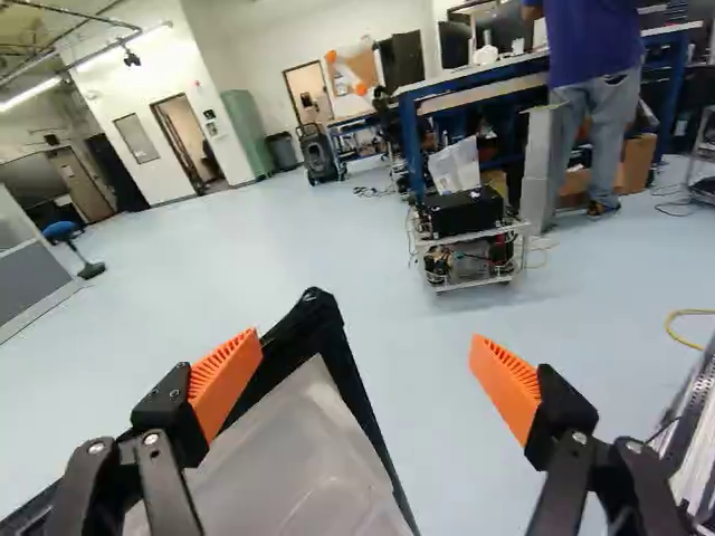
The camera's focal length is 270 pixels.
Depth reading at the black box at column 464, row 213? Reply in plain English. Answer "absent" if you can't see it.

1.20 m or so.

How far is the low cart from where the picture was taken? Reply in plain English. Answer "absent" if you can't see it.

About 1.38 m from the camera.

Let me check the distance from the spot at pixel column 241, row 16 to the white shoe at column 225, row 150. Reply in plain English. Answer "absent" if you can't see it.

absent

Okay, the spot at pixel column 358, row 131 versus the spot at pixel column 438, row 451: which one's closer to the camera? Reply in plain English.

The spot at pixel column 438, row 451 is the nearer one.

Can you tell how far the spot at pixel column 76, row 316 is from the camera? Reply in plain English.

2.38 m or so.

